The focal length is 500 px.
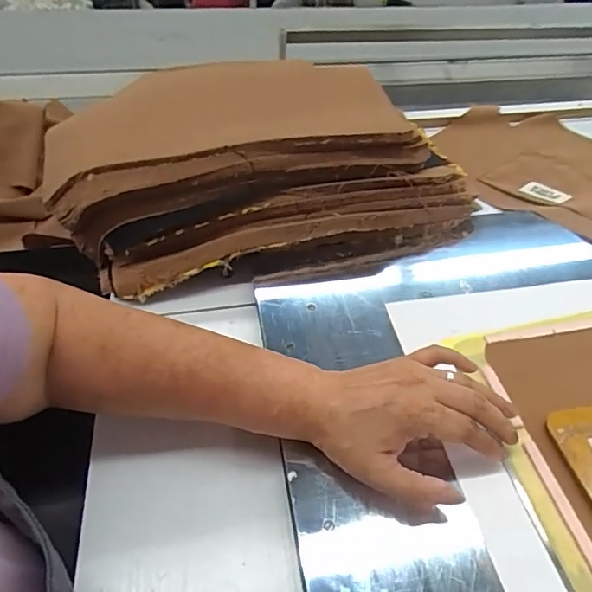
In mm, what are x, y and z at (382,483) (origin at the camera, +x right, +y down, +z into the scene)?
(59, 129, 346)

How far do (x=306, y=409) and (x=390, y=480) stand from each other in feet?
0.25

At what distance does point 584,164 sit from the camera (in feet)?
2.40

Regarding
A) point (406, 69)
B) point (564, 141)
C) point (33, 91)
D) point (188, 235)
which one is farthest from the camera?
point (406, 69)

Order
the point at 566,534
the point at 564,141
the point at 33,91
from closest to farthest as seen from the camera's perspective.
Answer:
1. the point at 566,534
2. the point at 564,141
3. the point at 33,91

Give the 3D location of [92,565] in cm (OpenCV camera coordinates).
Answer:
(-13.7, 18.1, 34.0)

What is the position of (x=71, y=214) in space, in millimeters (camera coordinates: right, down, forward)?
(-218, -79, 484)

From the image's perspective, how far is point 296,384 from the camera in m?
0.37

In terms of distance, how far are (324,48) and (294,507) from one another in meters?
0.88

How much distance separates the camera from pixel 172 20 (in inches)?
46.24

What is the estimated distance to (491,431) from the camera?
36.8cm

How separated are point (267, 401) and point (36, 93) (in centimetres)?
82.2

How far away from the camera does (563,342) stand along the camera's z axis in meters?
0.47

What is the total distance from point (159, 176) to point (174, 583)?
1.149 feet

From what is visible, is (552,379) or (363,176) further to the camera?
(363,176)

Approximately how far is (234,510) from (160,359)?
12.4 cm

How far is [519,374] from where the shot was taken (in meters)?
0.45

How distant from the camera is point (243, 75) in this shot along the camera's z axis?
26.82 inches

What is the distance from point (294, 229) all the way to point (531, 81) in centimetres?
86.7

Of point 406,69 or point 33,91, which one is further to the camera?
point 406,69

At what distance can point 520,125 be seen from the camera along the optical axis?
2.703ft

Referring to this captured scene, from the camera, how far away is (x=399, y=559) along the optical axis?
33.2 cm

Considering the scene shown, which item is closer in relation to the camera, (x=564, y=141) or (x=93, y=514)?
(x=93, y=514)
